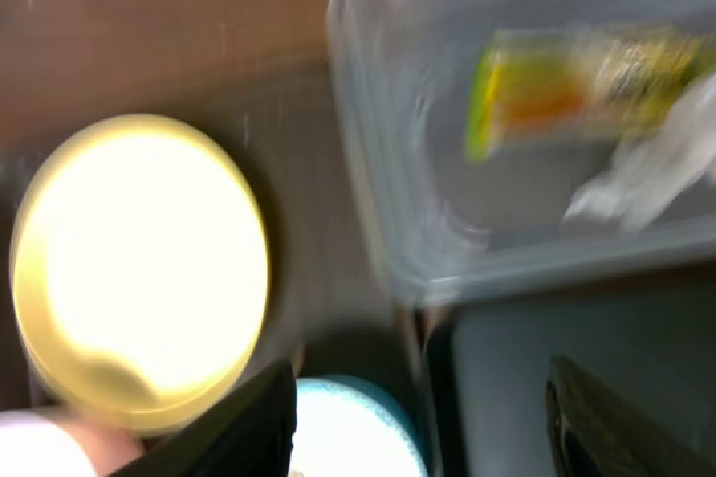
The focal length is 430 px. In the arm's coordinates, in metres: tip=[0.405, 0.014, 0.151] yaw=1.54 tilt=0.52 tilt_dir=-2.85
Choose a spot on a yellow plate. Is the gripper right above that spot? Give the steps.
Yellow plate: at (141, 252)
Going straight down, the gripper lands at: (462, 314)
Gap right in the image ≈ -0.215 m
Gap up in the image ≈ 0.035 m
Image right, in the arm's axes = (cos(yaw), sin(yaw)) = (cos(1.54), sin(1.54)) = (0.031, 1.000)
Image up, in the arm's axes = (-sin(yaw), cos(yaw)) = (-1.000, 0.031)
Move = gap right × image right + gap up × image up = -0.215 × (0.031, 1.000) + 0.035 × (-1.000, 0.031) = (-0.042, -0.214) m
Target = tip + move = (0.405, 0.014) + (-0.042, -0.214) = (0.363, -0.200) m
Distance to move = √((-0.042)² + (-0.214)²) = 0.218 m
Lined up (within 0.02 m)? 0.218 ≥ 0.02, so no
